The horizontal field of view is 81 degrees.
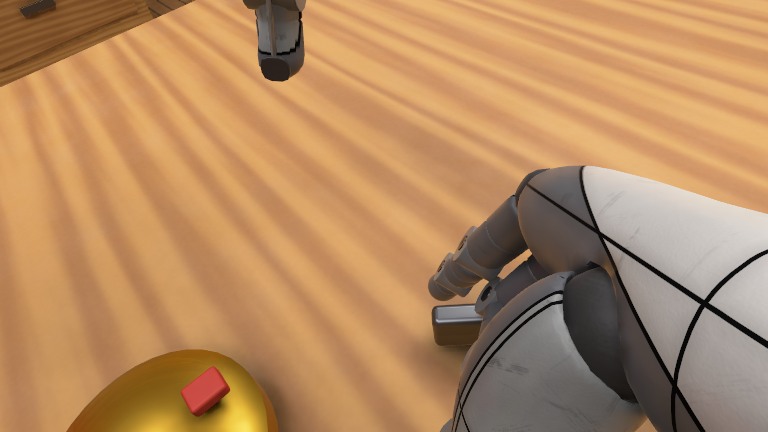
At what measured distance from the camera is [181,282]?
340mm

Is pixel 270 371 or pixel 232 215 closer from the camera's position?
pixel 270 371

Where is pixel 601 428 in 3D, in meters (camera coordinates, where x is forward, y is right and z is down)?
(0.078, 0.038, 0.037)

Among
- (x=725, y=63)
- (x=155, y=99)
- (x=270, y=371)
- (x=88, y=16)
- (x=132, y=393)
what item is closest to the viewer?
(x=132, y=393)

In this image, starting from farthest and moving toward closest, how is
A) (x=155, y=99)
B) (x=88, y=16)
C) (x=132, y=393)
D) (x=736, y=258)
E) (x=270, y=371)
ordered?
1. (x=88, y=16)
2. (x=155, y=99)
3. (x=270, y=371)
4. (x=132, y=393)
5. (x=736, y=258)

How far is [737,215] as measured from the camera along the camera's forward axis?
0.231ft

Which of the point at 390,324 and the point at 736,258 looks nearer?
the point at 736,258

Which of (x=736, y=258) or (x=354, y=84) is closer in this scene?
(x=736, y=258)

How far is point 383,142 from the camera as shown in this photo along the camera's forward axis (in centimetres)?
41.4

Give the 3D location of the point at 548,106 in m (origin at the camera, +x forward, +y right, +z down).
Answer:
(0.412, 0.151, -0.101)

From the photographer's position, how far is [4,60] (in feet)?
7.654

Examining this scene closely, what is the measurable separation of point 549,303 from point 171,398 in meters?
0.222

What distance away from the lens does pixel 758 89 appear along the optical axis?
0.384 m

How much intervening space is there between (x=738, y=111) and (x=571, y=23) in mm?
203

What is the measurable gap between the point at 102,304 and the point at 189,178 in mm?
136

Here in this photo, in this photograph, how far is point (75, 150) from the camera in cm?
48.5

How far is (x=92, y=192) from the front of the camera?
1.415 ft

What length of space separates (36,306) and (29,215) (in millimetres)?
123

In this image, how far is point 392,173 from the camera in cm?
38.4

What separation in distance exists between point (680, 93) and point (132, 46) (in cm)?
68.7

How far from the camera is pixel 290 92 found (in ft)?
1.629

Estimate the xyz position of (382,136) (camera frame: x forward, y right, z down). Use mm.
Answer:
(420, -1, -75)

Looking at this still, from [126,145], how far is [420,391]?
407 mm
